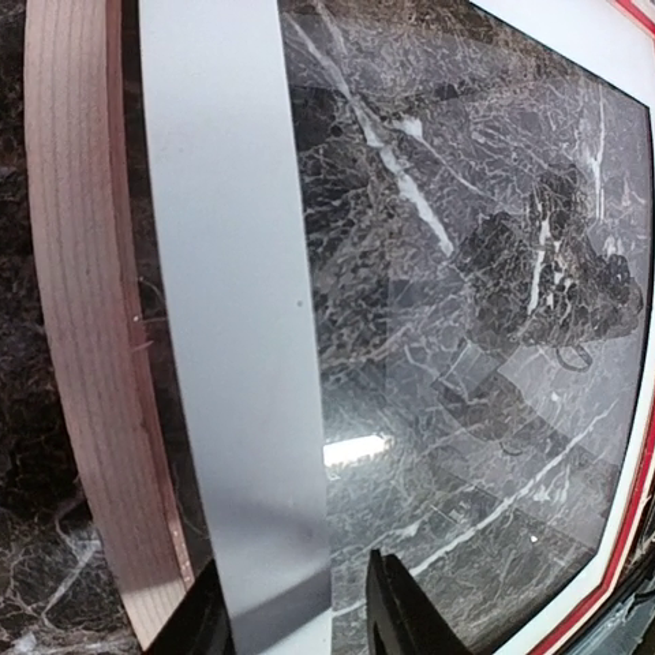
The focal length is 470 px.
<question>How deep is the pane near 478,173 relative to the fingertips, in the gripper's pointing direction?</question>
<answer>The pane near 478,173: 90 mm.</answer>
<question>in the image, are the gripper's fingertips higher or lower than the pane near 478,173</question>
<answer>In the image, the gripper's fingertips appear lower than the pane near 478,173.</answer>
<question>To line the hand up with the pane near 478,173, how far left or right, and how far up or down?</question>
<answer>Jog 59 mm to the right and 76 mm up.</answer>
